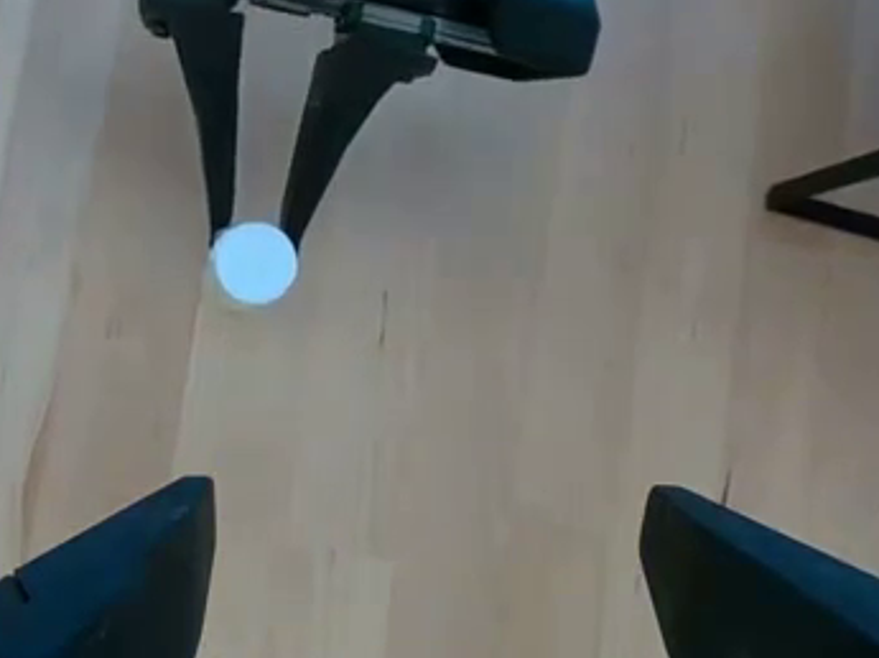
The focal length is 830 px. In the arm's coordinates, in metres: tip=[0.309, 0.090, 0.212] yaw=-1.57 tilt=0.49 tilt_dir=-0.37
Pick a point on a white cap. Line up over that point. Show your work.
White cap: pixel (256, 256)
Going straight down, the gripper lands at: (277, 486)
Error right in the picture ~ -0.014 m
Error up in the picture ~ 0.075 m
Picture right, in the arm's axes = (cos(yaw), sin(yaw)) = (cos(-1.57), sin(-1.57)) = (0.001, -1.000)
Picture up, in the arm's axes = (-sin(yaw), cos(yaw)) = (1.000, 0.001)
Move = error right * picture right + error up * picture up = -0.014 * (0.001, -1.000) + 0.075 * (1.000, 0.001) = (0.075, 0.014) m
Target = tip + move = (0.309, 0.090) + (0.075, 0.014) = (0.384, 0.104) m
Distance to move = sqrt(0.075**2 + 0.014**2) = 0.076 m
Lined up already (within 0.02 m)? 0.076 >= 0.02, so no
